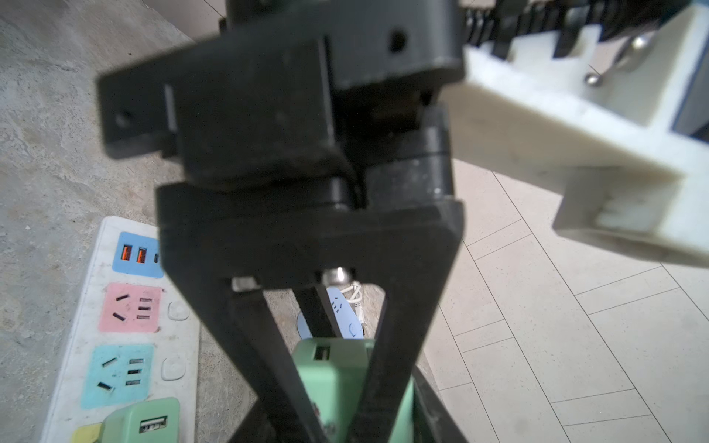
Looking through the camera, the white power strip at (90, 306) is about 170 millimetres away.
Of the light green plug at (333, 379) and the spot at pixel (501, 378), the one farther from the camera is the spot at pixel (501, 378).
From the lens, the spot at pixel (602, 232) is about 66 millimetres away.
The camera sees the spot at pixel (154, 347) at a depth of 187 millimetres.
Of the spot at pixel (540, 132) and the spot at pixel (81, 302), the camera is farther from the spot at pixel (81, 302).
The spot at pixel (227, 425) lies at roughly 226 millimetres from the camera.
